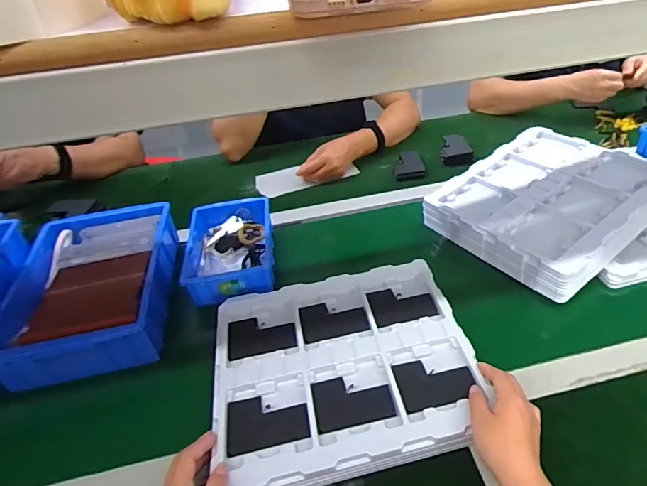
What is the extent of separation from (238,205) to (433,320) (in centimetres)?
41.9

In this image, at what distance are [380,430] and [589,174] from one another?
0.56 m

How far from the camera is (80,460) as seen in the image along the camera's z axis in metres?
0.69

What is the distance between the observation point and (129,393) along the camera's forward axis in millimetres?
670

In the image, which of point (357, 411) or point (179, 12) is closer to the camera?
point (179, 12)

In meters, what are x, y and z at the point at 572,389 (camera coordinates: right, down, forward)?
(0.299, 0.175, 0.494)

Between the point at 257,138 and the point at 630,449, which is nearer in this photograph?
the point at 630,449

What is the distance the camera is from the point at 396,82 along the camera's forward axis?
0.936 ft

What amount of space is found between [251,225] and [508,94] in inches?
28.20

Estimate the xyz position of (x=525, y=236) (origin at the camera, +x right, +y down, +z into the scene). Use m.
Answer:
(0.313, -0.009, 0.642)

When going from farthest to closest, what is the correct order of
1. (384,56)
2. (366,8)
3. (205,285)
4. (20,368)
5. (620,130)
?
1. (620,130)
2. (205,285)
3. (20,368)
4. (384,56)
5. (366,8)

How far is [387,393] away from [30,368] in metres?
0.43

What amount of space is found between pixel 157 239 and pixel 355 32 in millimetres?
537

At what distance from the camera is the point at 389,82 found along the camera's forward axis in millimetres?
283

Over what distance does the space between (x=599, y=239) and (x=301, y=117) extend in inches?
29.73

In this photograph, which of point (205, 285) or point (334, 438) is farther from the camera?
point (205, 285)

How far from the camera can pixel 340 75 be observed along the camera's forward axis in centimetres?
27.3

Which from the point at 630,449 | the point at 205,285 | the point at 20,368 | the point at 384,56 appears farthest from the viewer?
the point at 205,285

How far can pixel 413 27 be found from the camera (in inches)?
10.47

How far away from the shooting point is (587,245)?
0.58 metres

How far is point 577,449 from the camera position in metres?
0.43

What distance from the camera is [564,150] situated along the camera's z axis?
777 millimetres

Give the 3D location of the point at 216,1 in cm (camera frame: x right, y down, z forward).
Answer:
(-5.7, -13.1, 23.9)
